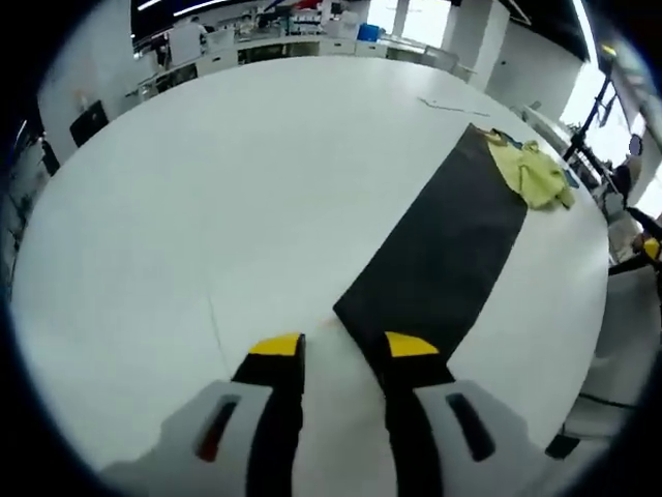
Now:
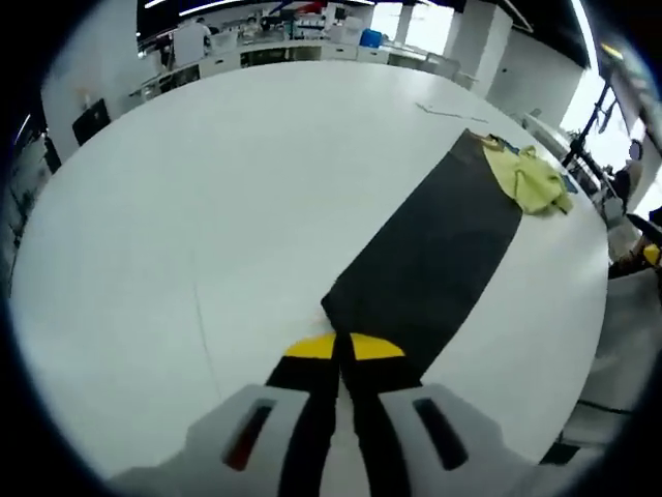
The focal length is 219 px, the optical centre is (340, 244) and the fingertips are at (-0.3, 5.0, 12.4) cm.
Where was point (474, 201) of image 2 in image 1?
[481, 196]
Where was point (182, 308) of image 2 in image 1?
[192, 307]
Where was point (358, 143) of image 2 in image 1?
[364, 139]
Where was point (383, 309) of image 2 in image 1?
[399, 306]
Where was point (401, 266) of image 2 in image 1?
[416, 263]
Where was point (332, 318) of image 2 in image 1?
[345, 319]
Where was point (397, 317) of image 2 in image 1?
[414, 314]
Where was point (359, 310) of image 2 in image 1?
[374, 308]
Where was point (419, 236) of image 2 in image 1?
[430, 233]
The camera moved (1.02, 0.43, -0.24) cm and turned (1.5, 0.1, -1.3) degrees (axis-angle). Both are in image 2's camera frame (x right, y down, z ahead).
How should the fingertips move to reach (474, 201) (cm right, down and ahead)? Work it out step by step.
In image 1: (481, 196)
Lens distortion: too large to triangulate
Depth by eye ~ 22.7 cm
Right of the camera ~ 16.3 cm
Down from the camera ~ -5.2 cm
Offset = (right, down, depth) - fingertips = (16.3, -5.2, 22.7) - (-0.3, 5.0, 12.4) = (16.6, -10.2, 10.3) cm
Between the fingers? no
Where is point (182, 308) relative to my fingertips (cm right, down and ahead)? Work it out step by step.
In image 1: (192, 307)
Lens distortion: too large to triangulate
Depth by eye ~ 13.1 cm
Right of the camera ~ -12.2 cm
Down from the camera ~ 4.9 cm
Offset = (right, down, depth) - fingertips = (-12.2, 4.9, 13.1) - (-0.3, 5.0, 12.4) = (-11.9, -0.1, 0.7) cm
Between the fingers? no
